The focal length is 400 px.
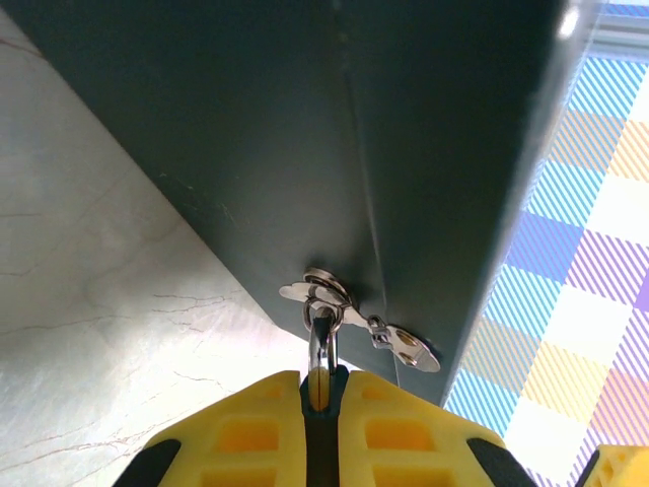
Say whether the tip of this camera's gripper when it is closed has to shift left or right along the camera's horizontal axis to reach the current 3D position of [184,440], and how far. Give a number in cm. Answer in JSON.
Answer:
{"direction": "left", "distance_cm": 2.2}

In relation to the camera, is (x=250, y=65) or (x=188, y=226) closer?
(x=250, y=65)

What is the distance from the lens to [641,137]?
22.69 inches

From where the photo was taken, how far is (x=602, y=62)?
611mm

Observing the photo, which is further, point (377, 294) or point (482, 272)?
point (377, 294)

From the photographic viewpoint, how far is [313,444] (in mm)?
67

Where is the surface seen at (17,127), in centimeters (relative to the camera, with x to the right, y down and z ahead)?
(-4.9, -1.9, 6.4)

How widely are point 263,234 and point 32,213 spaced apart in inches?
1.71

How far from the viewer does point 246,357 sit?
0.526 ft

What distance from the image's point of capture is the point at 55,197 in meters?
0.07

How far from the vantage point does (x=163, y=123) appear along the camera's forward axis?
66 millimetres

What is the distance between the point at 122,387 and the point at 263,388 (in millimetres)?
49

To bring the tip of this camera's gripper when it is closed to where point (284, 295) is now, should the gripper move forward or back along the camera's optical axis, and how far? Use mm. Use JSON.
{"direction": "forward", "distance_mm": 28}

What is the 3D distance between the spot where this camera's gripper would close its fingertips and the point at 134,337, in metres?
0.05

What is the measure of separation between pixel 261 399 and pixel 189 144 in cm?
4.9

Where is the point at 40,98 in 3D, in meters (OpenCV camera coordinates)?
(-0.046, -0.024, 0.066)

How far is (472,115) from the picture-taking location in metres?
0.04

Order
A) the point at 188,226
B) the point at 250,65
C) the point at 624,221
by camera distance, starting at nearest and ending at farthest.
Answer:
the point at 250,65
the point at 188,226
the point at 624,221

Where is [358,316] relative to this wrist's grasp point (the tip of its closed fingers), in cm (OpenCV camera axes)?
(0.9, -1.7, 1.0)

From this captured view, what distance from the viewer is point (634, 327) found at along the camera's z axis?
1.774 ft

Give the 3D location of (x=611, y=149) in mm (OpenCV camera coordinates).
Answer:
(437, -142, 587)

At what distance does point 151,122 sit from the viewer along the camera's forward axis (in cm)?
6.8

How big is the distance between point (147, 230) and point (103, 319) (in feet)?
0.07

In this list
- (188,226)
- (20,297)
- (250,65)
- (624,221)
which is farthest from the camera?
(624,221)

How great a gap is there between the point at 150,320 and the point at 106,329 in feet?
0.04

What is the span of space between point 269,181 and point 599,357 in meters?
0.65

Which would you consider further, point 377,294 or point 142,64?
point 377,294
